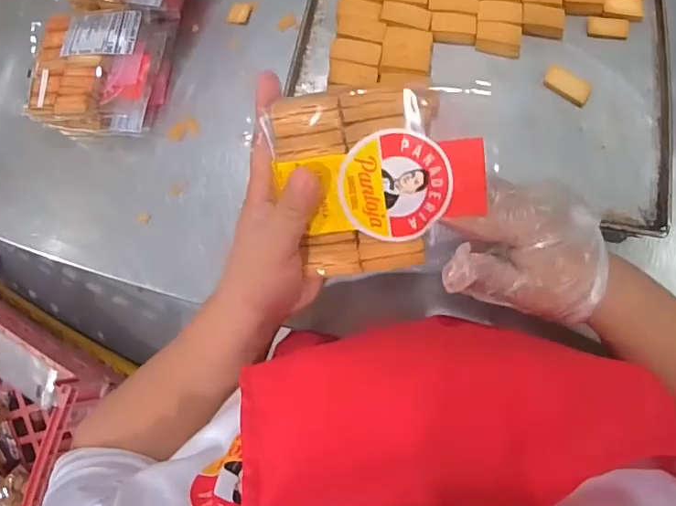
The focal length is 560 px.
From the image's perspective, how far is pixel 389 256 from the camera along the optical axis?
328 millimetres

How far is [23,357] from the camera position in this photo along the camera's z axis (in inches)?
38.10

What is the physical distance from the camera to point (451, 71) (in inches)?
16.88

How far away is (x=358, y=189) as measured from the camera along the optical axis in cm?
31.0

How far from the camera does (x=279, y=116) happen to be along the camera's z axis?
30.3 cm

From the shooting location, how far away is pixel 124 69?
464 millimetres

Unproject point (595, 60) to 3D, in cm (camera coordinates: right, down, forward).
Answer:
(21.9, -15.5, 41.7)

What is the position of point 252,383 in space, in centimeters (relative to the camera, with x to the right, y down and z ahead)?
(-4.5, 7.1, 29.4)

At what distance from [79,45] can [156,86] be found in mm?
85

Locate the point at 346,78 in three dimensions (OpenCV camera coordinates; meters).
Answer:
(0.006, -0.134, 0.419)

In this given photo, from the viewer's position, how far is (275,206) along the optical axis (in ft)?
0.993

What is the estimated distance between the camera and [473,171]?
30.4 centimetres

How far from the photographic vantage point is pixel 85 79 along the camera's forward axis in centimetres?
44.9
